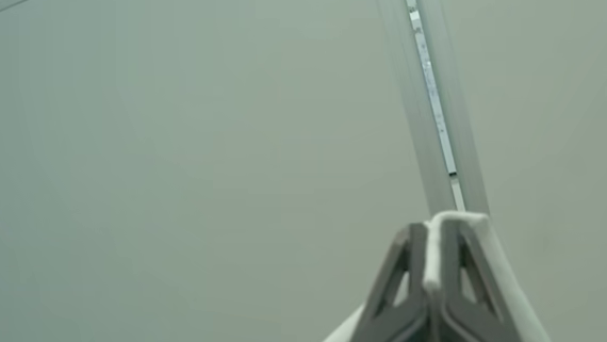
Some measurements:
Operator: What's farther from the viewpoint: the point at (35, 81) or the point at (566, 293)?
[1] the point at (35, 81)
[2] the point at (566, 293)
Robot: 1
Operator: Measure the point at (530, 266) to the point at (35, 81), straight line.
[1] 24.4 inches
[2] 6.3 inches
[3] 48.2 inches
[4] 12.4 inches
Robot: 1
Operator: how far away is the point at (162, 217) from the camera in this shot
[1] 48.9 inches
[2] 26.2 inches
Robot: 2
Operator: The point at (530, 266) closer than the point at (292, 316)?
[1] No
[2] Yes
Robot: 2
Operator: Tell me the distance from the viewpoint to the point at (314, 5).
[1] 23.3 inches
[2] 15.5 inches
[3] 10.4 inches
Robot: 1
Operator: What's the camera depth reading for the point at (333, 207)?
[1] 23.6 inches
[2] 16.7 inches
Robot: 1
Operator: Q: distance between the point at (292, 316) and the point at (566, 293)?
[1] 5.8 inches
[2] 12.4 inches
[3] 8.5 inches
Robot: 2
